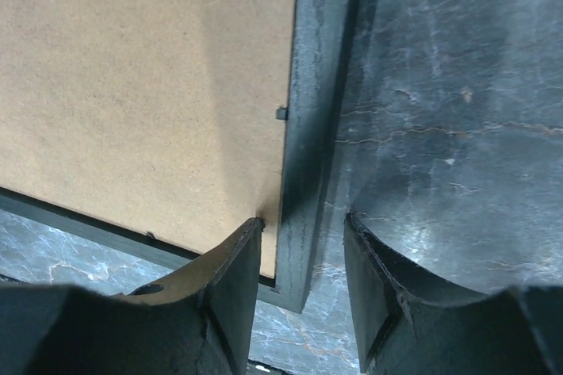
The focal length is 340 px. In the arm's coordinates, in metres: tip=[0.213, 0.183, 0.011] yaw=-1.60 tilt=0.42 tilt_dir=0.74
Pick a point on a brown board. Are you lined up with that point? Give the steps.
Brown board: at (128, 85)
Going straight down, the gripper lands at: (302, 224)
Gap right in the image ≈ -0.069 m
Gap up in the image ≈ 0.057 m
Image right, in the arm's axes = (cos(yaw), sin(yaw)) = (cos(-1.60), sin(-1.60)) = (-0.029, -1.000)
Image up, in the arm's axes = (-sin(yaw), cos(yaw)) = (1.000, -0.029)
Move = gap right × image right + gap up × image up = -0.069 × (-0.029, -1.000) + 0.057 × (1.000, -0.029) = (0.059, 0.067) m
New position = tip + move = (0.213, 0.183) + (0.059, 0.067) = (0.272, 0.250) m
Distance to move = √(0.059² + 0.067²) = 0.089 m
Lined up (within 0.02 m)? 0.089 ≥ 0.02, so no
